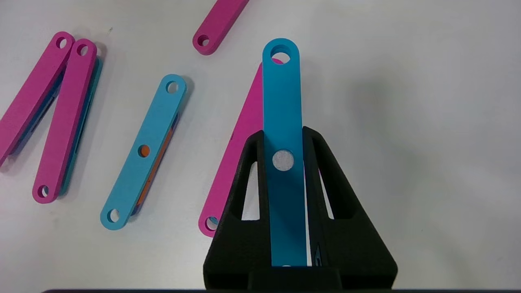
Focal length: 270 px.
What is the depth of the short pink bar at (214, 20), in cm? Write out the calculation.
Physical size ≈ 1.9 cm
Endpoints: (207, 15), (229, 30)
Size in the image = √((229 - 207)² + (30 - 15)²) = 27 px
Depth = focal length × physical size / size in the image = 270 × 1.9 / 27 = 19.0 cm
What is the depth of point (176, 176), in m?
0.195
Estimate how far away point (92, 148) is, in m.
0.208
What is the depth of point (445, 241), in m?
0.167
